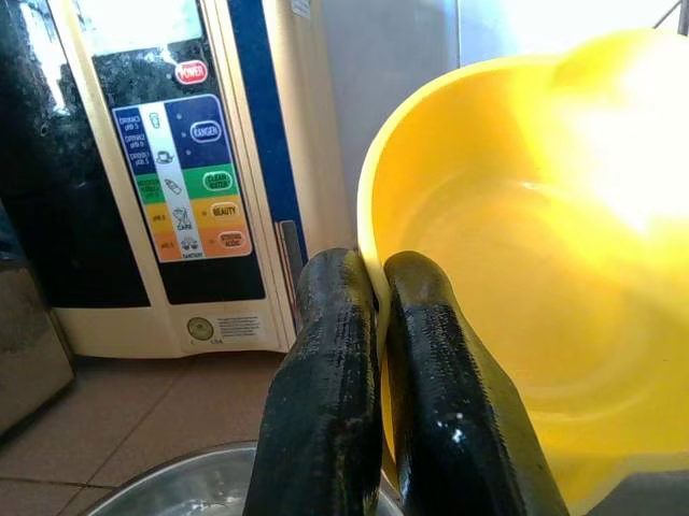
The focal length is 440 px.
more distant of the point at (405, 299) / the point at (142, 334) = point at (142, 334)
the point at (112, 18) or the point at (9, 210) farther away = point at (9, 210)
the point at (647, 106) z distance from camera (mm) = 139
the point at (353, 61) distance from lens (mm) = 391
